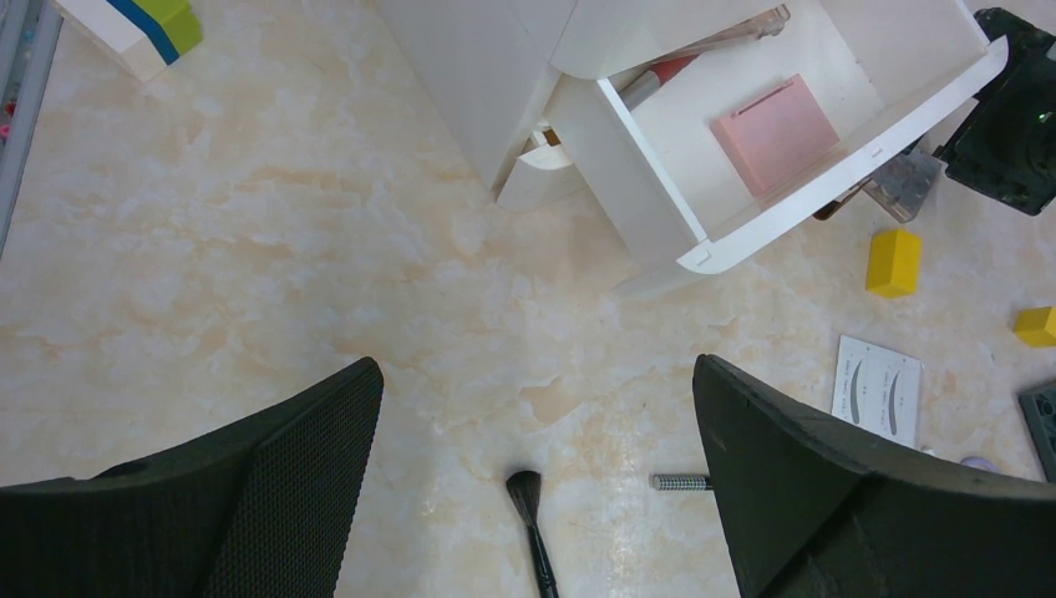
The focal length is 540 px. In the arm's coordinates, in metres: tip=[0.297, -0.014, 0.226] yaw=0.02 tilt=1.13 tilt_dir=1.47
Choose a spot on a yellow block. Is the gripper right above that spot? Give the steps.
Yellow block: at (892, 274)
Where the gripper would land: (457, 405)
Error right in the image ≈ 0.337 m
Error up in the image ≈ 0.106 m
Image right, in the arm's axes = (cos(yaw), sin(yaw)) = (cos(0.02), sin(0.02)) = (1.000, 0.020)
Image up, in the arm's axes = (-sin(yaw), cos(yaw)) = (-0.020, 1.000)
Move = error right × image right + error up × image up = 0.337 × (1.000, 0.020) + 0.106 × (-0.020, 1.000) = (0.335, 0.113) m
Target = tip + move = (0.297, -0.014) + (0.335, 0.113) = (0.632, 0.099) m
Distance to move = √(0.335² + 0.113²) = 0.354 m
Lined up (within 0.02 m)? 0.354 ≥ 0.02, so no
